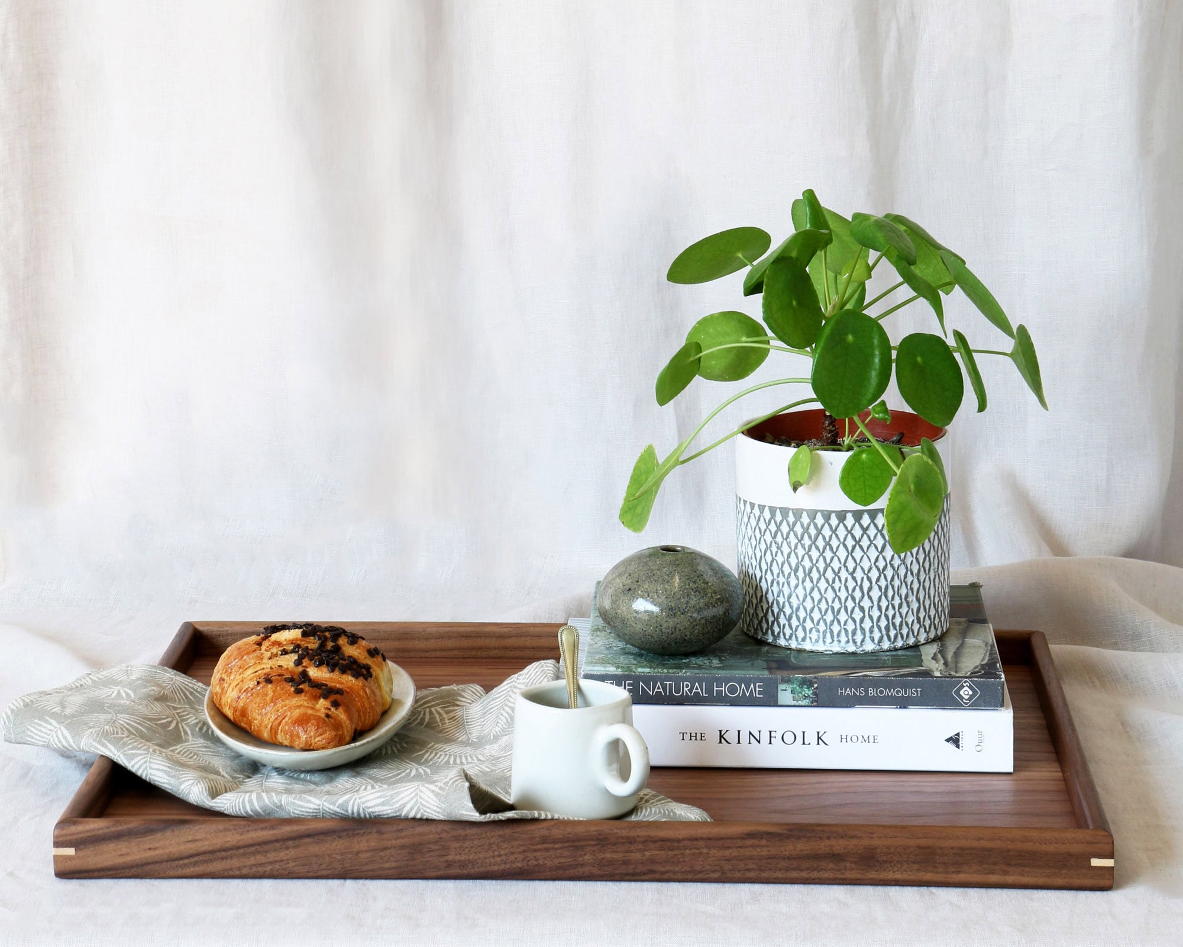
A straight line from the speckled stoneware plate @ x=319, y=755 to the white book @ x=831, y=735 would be 0.3 m long.
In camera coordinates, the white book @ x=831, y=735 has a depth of 1.3 m.
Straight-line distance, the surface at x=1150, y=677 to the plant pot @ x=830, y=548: 0.3 m.
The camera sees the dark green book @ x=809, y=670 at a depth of 1.3 m.
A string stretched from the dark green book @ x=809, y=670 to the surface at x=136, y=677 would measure 0.5 m.
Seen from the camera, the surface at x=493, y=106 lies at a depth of 1.7 m.
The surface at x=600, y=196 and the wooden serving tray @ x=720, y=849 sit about 0.7 m from each other.
